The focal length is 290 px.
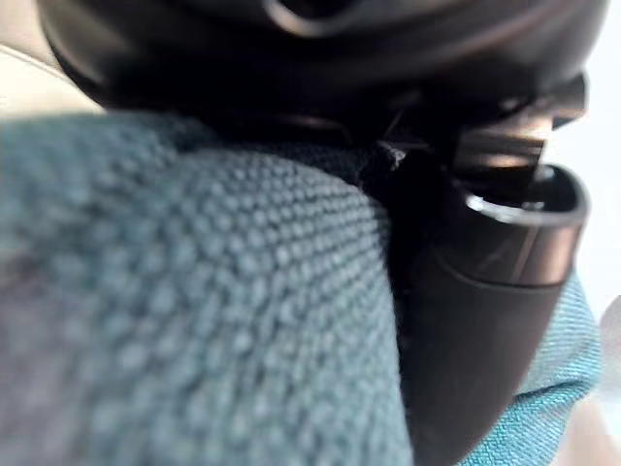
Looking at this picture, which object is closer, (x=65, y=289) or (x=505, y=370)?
(x=65, y=289)

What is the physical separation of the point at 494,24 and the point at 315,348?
0.161ft

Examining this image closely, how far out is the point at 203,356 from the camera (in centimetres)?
3.5

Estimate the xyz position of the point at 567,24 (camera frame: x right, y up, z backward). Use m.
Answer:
(0.032, 0.030, -0.037)

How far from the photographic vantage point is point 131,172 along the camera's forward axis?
37mm

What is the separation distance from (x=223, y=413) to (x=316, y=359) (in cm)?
1.4

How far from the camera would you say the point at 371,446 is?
43 millimetres

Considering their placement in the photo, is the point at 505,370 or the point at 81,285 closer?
the point at 81,285

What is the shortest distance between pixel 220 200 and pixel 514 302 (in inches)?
2.04

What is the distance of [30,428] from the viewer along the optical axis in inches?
1.12

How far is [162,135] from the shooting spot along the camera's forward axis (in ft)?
0.140

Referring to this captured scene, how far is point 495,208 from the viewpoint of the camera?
4.7 centimetres

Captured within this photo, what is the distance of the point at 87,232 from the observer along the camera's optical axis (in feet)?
0.110

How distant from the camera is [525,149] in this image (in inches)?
1.96

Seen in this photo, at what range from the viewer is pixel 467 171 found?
0.174 ft

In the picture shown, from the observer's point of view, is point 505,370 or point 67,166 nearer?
point 67,166

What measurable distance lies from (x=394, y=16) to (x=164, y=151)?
0.036 m

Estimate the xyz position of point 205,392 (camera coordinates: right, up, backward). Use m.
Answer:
(-0.014, -0.017, -0.034)

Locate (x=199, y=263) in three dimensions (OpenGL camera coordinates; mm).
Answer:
(-16, -2, -38)

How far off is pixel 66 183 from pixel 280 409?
0.037m
